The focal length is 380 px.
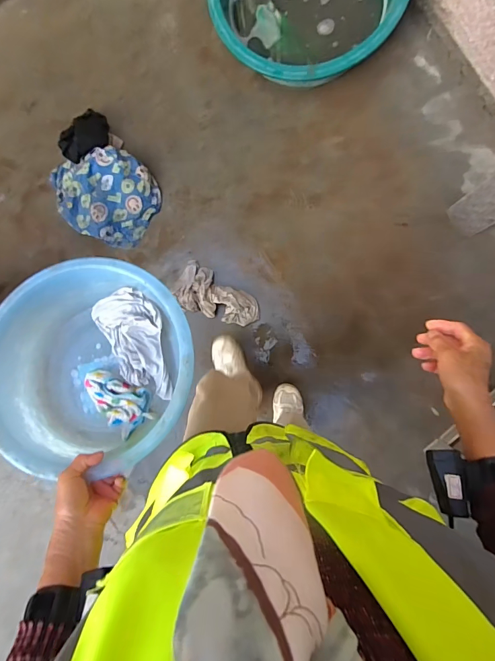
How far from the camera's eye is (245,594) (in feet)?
0.54

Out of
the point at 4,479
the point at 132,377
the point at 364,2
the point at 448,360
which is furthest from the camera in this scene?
the point at 4,479

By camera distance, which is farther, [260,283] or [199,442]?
[260,283]

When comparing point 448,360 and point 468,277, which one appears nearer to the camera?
point 448,360

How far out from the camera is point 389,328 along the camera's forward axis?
128.9 cm

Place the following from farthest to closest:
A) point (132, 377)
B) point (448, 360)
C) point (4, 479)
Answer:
point (4, 479) → point (132, 377) → point (448, 360)

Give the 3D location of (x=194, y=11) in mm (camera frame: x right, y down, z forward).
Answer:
(-192, -1160, 1371)

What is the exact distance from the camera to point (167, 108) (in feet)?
4.47

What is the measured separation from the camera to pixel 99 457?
510 millimetres

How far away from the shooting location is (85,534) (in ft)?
1.47

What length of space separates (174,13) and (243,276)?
3.364 ft

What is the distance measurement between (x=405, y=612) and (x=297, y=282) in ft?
3.68

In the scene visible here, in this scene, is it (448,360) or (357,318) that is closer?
(448,360)

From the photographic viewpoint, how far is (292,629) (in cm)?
14.8

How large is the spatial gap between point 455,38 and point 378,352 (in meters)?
1.00

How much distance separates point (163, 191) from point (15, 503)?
3.953 feet

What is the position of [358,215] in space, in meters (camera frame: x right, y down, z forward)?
(0.365, -0.378, 1.238)

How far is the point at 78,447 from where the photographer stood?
584 mm

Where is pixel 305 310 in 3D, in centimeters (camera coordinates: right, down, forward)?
(19.8, -6.8, 129.6)

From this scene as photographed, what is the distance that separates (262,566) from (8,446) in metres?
0.49

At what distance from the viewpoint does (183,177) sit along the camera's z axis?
1.30m

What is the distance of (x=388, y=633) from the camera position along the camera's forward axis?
210mm

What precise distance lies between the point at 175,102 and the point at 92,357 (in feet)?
3.68
